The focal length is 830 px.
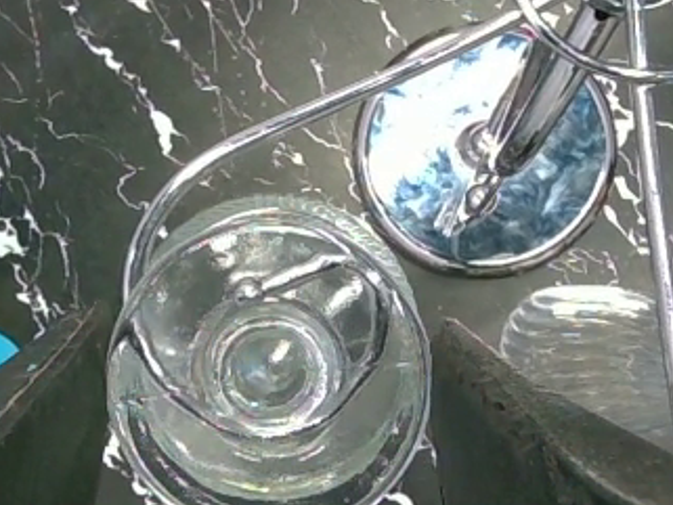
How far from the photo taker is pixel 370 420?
13.9 centimetres

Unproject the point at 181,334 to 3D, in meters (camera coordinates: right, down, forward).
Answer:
(-0.027, 0.014, 0.140)

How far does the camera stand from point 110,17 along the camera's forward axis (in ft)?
1.633

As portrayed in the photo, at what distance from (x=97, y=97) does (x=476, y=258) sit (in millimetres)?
249

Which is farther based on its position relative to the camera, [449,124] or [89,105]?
[89,105]

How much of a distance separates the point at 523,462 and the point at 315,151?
0.412 m

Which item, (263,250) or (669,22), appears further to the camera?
(669,22)

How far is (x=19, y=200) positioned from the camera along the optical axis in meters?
0.501

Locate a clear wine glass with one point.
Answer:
(265, 369)

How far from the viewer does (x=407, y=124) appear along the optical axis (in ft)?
1.528

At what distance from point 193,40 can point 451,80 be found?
0.518 feet

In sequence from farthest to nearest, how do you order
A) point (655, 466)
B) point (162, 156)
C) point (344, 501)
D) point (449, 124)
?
1. point (162, 156)
2. point (449, 124)
3. point (344, 501)
4. point (655, 466)

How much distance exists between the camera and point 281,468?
13.7 cm

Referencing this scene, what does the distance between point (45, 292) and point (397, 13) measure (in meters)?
0.273

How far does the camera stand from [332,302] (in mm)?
140

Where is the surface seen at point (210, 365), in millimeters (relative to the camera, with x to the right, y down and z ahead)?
(-21, 19, 138)

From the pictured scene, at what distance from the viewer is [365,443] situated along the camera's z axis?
138mm

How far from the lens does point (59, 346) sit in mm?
117
